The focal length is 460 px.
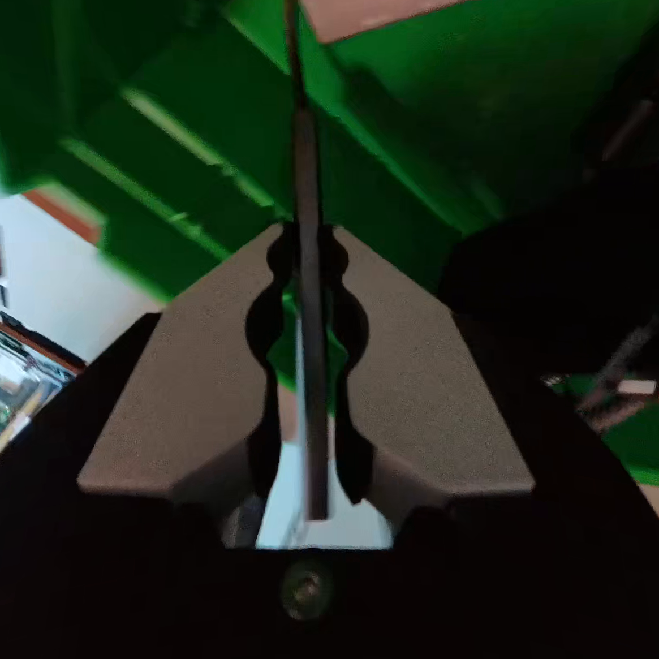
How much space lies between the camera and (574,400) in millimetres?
121

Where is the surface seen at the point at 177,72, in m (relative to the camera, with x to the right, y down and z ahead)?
(-0.052, -0.089, 0.145)

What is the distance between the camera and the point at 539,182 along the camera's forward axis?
0.540ft

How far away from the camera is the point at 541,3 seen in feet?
0.375

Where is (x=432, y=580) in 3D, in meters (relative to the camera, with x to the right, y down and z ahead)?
(0.011, 0.027, 0.055)

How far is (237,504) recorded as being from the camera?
7.6 cm

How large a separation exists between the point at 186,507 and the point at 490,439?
46 millimetres

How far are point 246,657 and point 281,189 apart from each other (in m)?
0.143

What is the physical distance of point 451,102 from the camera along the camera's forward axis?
0.151 metres

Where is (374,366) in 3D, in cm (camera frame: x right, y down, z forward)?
(0.8, 0.6, 8.6)

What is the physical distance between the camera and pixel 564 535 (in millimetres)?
64

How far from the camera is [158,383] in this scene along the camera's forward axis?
80 mm

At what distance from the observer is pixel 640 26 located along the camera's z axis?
0.364 ft

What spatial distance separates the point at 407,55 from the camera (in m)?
0.141
